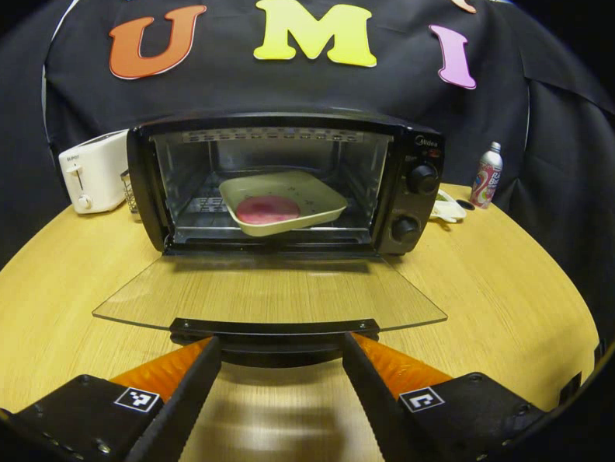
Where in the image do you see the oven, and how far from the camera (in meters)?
(414,155), 0.243 meters

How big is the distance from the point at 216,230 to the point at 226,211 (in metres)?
0.04

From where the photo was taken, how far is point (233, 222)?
31.7 cm

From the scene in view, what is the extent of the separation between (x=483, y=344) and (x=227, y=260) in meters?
0.36

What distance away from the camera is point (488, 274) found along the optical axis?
1.057ft

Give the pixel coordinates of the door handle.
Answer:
[274,330]

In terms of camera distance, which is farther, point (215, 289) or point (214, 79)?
point (214, 79)

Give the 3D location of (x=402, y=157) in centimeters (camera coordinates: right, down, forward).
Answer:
(10.4, -9.1, 24.6)

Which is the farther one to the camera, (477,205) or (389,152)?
(477,205)

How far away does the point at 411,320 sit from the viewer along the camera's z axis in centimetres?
25.1

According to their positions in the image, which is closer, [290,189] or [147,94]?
[290,189]

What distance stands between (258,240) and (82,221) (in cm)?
42.5

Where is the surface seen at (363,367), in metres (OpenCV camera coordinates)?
(0.030, 0.079, 0.108)

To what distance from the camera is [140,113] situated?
1.754ft

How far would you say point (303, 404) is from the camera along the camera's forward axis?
0.540 ft

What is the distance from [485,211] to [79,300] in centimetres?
85.3

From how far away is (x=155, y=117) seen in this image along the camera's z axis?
55.3cm

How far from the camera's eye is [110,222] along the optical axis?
1.233 feet

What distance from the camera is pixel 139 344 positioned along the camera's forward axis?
0.19 meters
